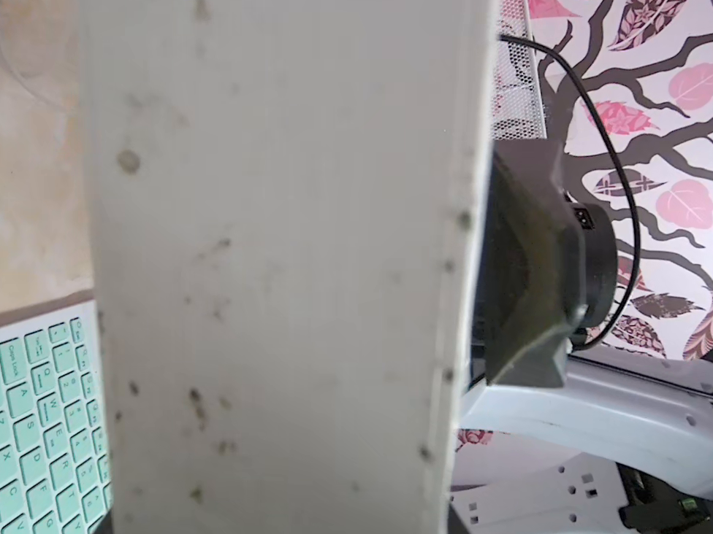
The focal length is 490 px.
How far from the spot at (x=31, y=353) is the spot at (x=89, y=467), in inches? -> Best guess: 3.1 inches.
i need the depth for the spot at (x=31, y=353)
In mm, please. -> Roughly 263 millimeters.
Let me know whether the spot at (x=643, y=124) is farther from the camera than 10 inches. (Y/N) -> Y.
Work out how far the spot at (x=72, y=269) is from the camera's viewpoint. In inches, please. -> Looks like 12.2 inches.
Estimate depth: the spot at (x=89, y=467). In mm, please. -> Estimated at 293 millimeters.
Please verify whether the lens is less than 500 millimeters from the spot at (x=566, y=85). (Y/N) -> N.
